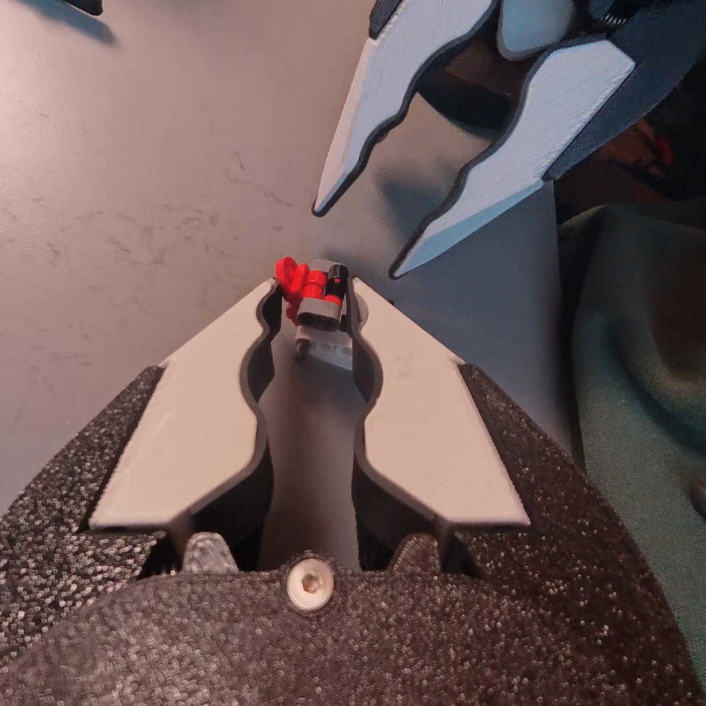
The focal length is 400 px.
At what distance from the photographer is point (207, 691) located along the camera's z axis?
0.146 feet

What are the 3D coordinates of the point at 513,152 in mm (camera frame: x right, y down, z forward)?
(55, -71, 142)

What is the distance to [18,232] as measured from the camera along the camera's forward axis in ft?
0.417

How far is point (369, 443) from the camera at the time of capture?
0.257 ft

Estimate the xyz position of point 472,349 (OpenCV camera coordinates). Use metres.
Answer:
(0.058, -0.003, 0.210)

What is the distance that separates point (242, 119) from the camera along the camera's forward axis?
0.182 metres

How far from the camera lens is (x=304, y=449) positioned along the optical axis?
156 millimetres

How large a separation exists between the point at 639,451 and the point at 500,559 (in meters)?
0.154

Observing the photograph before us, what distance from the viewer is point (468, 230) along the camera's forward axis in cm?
15.9

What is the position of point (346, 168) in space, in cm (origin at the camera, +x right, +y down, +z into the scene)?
(-0.3, -7.2, 15.2)

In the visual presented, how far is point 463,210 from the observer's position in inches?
5.98

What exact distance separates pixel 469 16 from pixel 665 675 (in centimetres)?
16.7

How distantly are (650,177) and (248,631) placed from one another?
81.53 inches

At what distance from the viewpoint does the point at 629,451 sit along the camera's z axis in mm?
184

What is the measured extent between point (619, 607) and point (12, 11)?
10.13 inches

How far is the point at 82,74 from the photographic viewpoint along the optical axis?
0.151 meters
